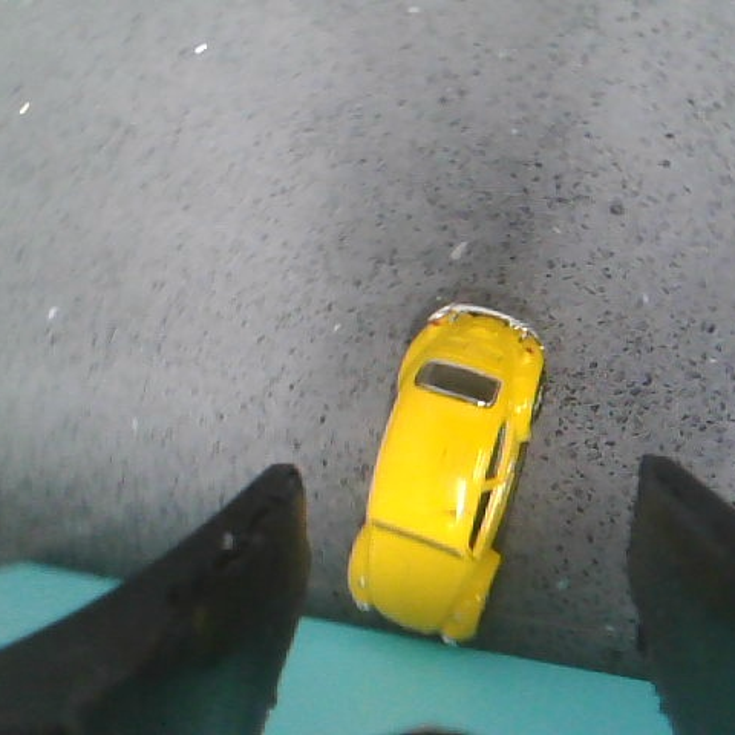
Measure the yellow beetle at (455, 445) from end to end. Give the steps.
True span ≈ 10.1 cm
Edges: (407, 627), (491, 310)
Span in pixels = √((491 - 407)² + (627 - 310)²) = 328 px
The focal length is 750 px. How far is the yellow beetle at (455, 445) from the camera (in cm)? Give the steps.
Depth = focal length × true span / span in pixels = 750 × 10.1 / 328 = 23.1 cm
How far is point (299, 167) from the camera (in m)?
0.28
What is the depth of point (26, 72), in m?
0.30
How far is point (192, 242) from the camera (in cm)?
28.6
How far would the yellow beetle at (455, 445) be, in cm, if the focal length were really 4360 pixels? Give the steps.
Depth = focal length × true span / span in pixels = 4360 × 10.1 / 328 = 134.3 cm
